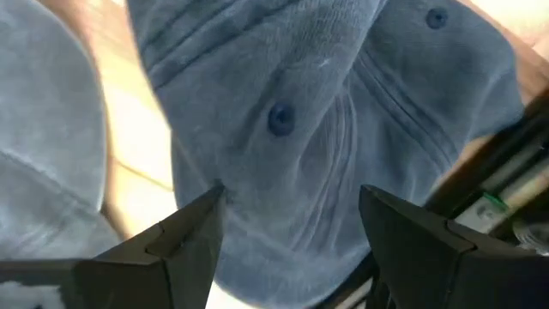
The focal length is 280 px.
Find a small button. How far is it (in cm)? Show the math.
Position in the image: (283, 112)
Opposite edges: (281, 103), (281, 136)
Size in pixels = 136 - 103 = 33 px
Physical size ≈ 1.6 cm
Distance = focal length * physical size / size in pixels = 280 * 1.6 / 33 = 13.6 cm
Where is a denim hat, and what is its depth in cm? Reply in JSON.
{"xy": [328, 95], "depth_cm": 13.4}
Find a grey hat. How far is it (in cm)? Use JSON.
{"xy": [54, 226], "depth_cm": 16.7}
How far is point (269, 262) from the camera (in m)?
0.169
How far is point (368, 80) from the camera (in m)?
0.140
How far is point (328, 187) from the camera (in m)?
0.155
